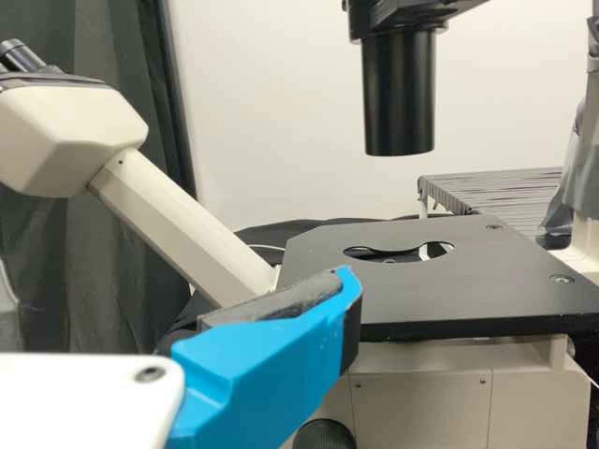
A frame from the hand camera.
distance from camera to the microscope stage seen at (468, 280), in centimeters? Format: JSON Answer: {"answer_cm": 25.5}
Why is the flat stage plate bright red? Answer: It isn't red; it's black.
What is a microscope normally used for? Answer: It is used to view very small things magnified.
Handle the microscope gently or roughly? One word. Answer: Gently
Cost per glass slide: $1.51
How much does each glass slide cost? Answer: Each glass slide costs $1.51.
